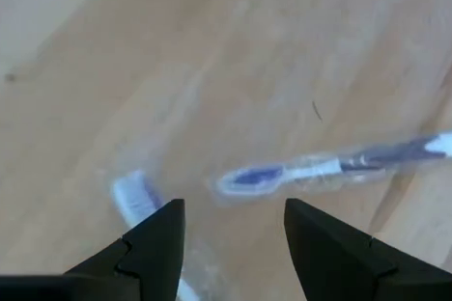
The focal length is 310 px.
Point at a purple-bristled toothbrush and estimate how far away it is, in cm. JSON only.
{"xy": [250, 181], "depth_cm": 15.0}
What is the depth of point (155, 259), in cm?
6.7
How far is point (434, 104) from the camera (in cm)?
17.8
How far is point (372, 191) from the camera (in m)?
0.162
